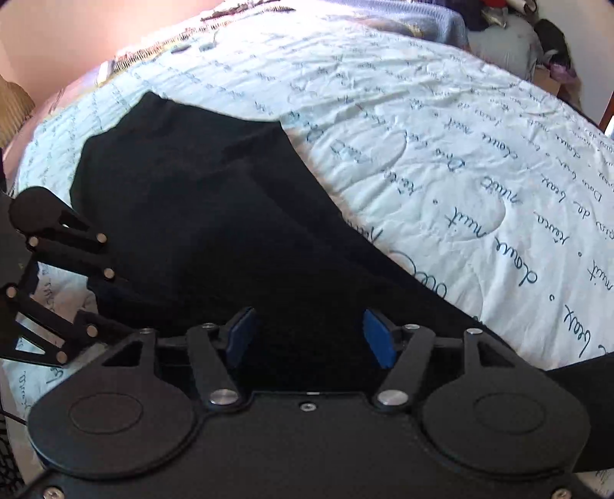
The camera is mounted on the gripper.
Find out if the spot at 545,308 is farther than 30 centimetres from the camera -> no
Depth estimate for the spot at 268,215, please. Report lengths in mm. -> It's roughly 201 millimetres from the lens.
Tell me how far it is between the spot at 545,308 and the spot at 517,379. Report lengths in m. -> My estimate is 0.141 metres.
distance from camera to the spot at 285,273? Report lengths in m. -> 0.177 metres, roughly.
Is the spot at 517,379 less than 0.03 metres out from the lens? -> no
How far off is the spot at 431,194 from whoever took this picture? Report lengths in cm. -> Somewhere near 21.1 centimetres.
